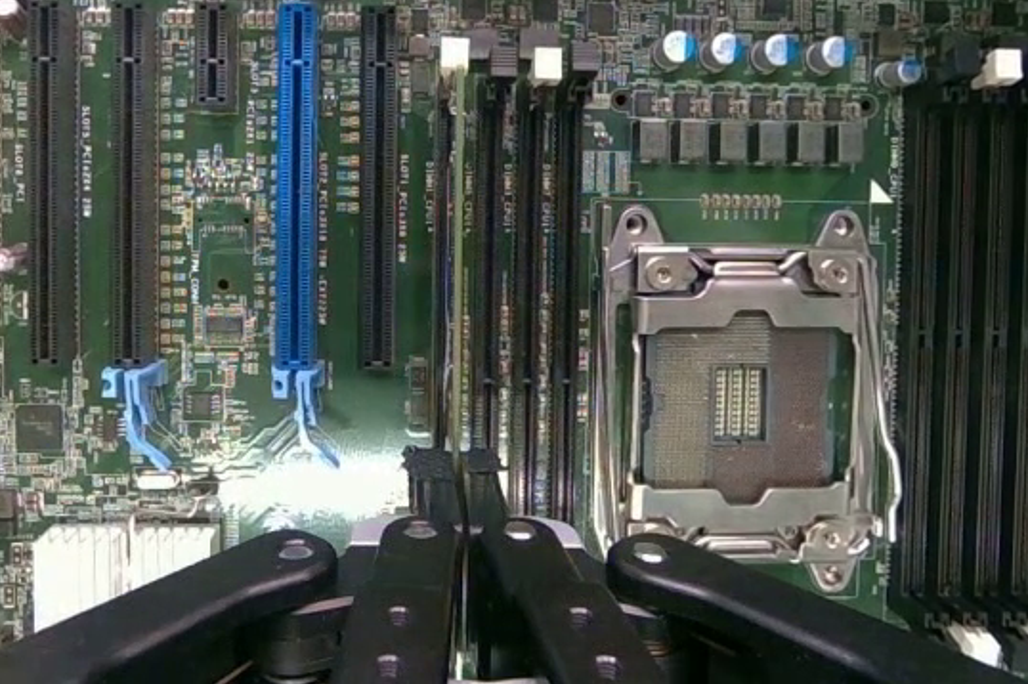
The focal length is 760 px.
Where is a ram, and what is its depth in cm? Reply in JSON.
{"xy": [459, 249], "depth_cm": 18.9}
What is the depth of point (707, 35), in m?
0.197
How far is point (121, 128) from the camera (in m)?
0.189
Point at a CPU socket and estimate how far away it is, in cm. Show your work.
Position in the image: (746, 383)
Opposite edges: (595, 394), (885, 402)
Span in pixels = sqrt((885 - 595)**2 + (402 - 394)**2) = 290 px
Real span ~ 7.6 cm
Distance from the camera = focal length * real span / span in pixels = 760 * 7.6 / 290 = 19.9 cm
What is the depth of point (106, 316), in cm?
19.3
